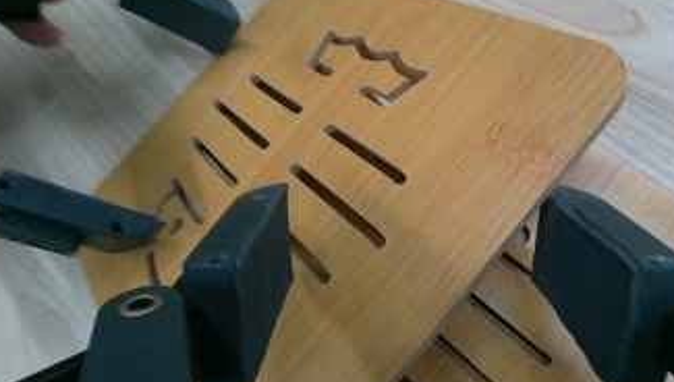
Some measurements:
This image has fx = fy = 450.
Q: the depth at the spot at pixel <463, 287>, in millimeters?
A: I'd say 88 millimeters.
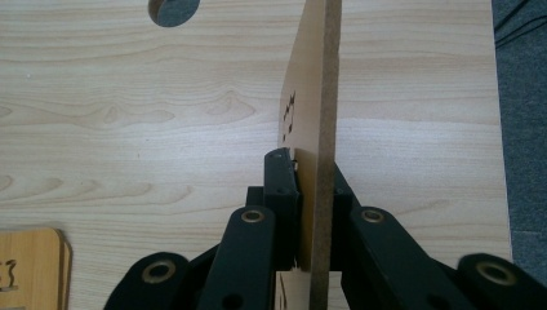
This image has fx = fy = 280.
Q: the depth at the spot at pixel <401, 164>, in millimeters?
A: I'd say 191 millimeters.
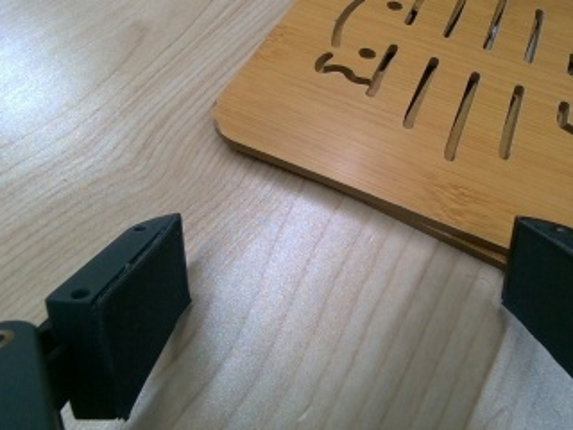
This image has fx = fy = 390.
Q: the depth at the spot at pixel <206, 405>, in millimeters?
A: I'd say 89 millimeters.
